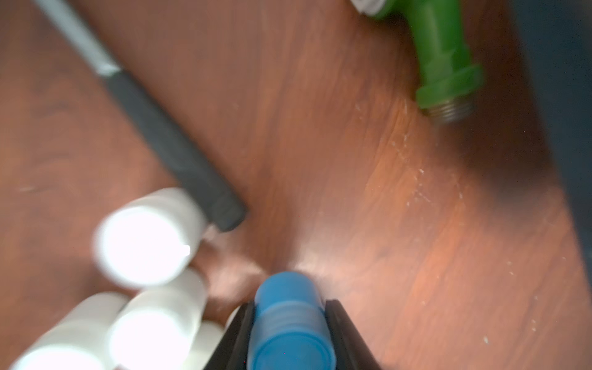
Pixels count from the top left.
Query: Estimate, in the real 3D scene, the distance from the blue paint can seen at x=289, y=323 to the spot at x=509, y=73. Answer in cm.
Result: Around 17.7 cm.
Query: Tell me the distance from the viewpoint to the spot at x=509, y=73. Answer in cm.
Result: Around 12.4 cm.
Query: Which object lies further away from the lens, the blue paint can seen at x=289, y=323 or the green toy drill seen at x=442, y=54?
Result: The green toy drill.
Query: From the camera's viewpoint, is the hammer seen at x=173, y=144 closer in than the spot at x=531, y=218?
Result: Yes.
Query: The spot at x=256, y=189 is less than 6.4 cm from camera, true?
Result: No.
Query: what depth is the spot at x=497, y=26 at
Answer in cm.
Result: Around 11.6 cm.
